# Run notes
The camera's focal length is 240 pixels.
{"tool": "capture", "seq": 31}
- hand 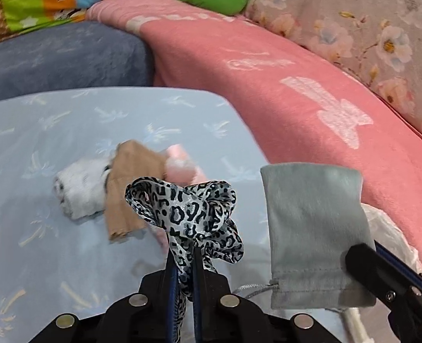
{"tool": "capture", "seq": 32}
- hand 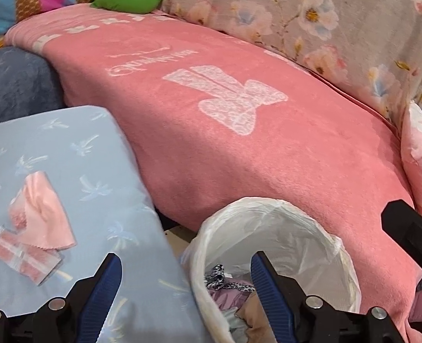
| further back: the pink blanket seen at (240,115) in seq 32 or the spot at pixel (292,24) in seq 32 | The spot at pixel (292,24) in seq 32. |
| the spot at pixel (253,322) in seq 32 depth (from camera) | 351 mm. |
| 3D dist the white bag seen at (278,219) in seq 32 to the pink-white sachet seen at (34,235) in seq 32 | 333 mm. |
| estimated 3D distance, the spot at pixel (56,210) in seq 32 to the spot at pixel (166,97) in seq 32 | 262 mm. |
